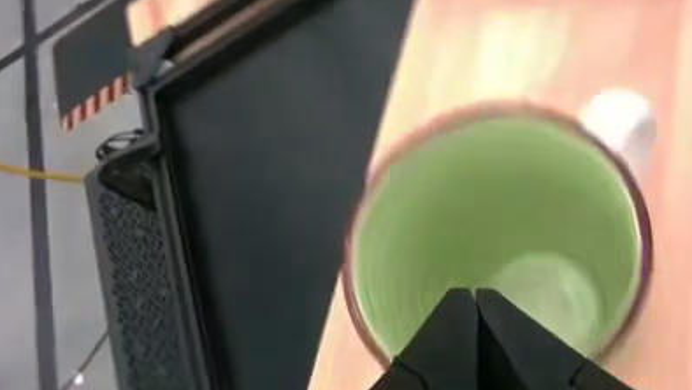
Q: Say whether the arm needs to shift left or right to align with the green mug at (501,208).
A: right
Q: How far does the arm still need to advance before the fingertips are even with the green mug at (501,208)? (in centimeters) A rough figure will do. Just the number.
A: 11
